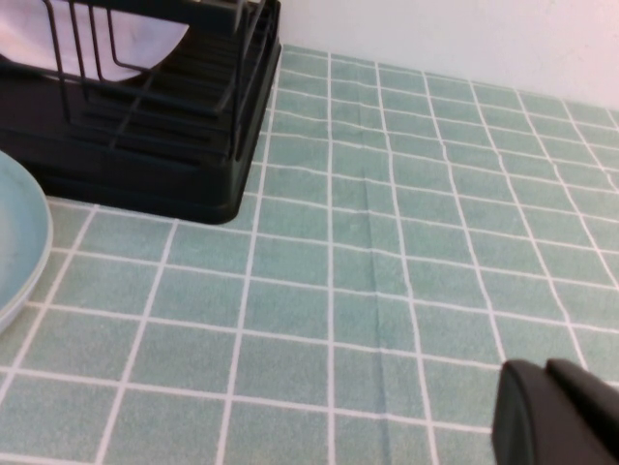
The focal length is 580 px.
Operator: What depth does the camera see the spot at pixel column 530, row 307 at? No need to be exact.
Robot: ~0.37 m
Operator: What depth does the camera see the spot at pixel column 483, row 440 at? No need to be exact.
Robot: ~0.29 m
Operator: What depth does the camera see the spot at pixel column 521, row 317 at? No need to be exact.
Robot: ~0.36 m
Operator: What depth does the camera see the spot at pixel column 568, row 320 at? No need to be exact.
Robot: ~0.37 m
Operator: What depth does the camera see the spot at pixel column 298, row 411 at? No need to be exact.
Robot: ~0.28 m
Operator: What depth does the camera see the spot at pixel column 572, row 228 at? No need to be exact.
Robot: ~0.44 m
